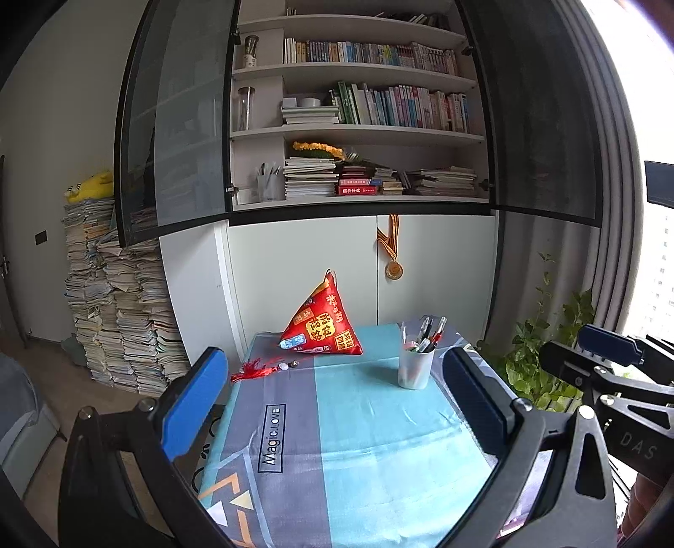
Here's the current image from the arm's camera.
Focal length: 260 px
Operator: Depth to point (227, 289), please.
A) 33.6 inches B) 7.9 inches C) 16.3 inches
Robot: A)
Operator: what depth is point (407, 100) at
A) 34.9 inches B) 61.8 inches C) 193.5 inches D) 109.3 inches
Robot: A)
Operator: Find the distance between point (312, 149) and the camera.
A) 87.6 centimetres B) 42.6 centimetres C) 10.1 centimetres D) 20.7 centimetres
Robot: A)
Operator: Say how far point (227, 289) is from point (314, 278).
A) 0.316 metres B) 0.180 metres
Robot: A)
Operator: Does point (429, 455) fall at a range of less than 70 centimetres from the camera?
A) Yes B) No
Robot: A)
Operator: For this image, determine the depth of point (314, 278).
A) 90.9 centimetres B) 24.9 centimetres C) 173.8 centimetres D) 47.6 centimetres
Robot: A)
